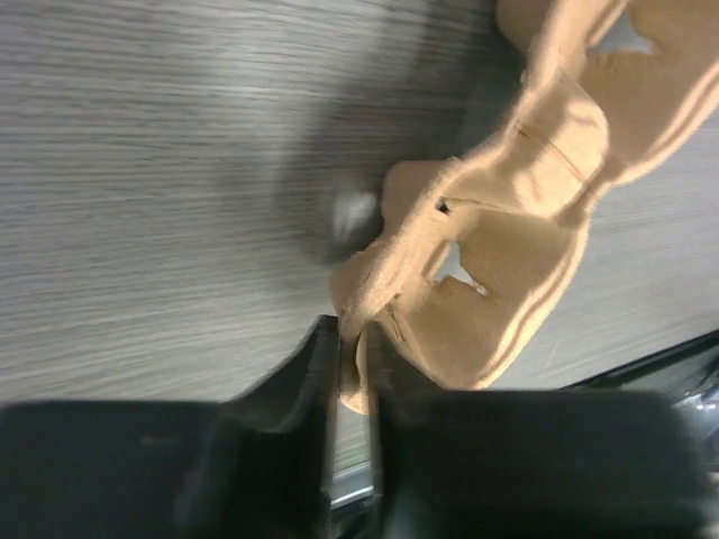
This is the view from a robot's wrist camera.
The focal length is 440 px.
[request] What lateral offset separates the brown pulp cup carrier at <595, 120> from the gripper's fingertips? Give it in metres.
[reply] 0.077 right
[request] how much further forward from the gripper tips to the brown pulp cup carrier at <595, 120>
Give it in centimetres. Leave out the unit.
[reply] 4.1
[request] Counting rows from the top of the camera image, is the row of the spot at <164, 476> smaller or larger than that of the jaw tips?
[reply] larger
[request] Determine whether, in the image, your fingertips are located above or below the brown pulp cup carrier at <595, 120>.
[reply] below
